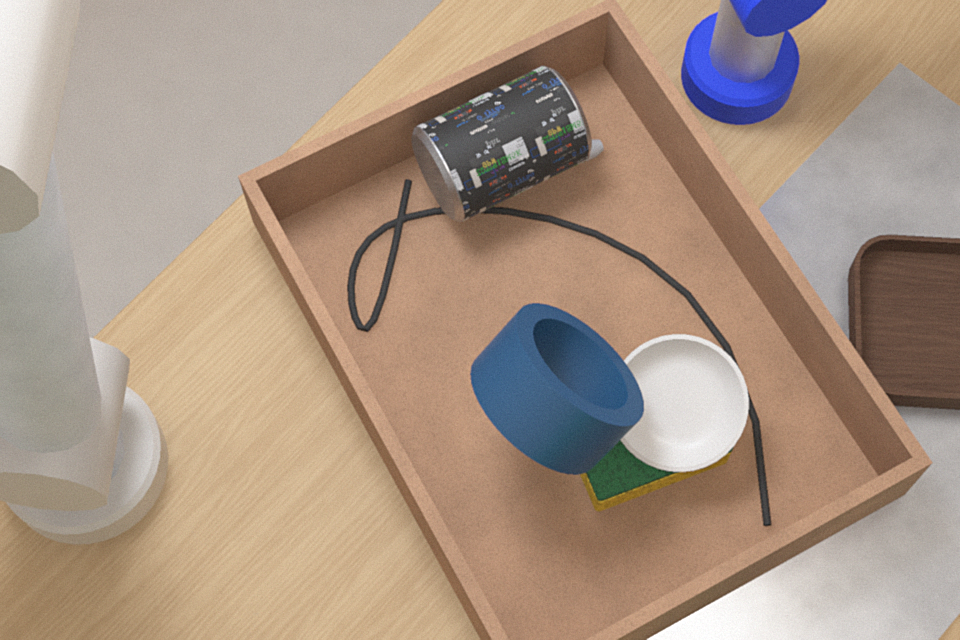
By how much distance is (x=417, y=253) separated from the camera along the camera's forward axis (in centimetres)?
114.0

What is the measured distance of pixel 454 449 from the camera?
1.083 meters

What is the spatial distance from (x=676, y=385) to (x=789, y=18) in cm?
26.0

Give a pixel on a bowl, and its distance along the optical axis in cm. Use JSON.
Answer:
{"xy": [686, 403], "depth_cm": 104.5}

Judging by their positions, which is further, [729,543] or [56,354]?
[729,543]

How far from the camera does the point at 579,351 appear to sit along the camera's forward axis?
103.1cm

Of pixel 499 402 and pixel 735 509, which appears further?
pixel 735 509

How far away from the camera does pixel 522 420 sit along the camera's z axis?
96.0 centimetres

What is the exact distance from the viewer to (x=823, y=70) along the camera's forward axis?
1.199m

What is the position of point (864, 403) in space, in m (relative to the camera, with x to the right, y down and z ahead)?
(0.253, 0.055, 1.035)

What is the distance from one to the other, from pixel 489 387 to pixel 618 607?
0.605ft

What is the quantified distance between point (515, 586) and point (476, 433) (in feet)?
0.361

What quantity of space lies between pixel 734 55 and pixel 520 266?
21.5 centimetres

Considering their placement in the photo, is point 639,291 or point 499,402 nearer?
point 499,402

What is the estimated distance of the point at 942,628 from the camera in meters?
1.036

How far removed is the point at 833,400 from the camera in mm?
1084

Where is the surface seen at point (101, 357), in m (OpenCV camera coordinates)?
(-0.237, 0.023, 0.985)

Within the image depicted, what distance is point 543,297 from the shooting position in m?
1.126
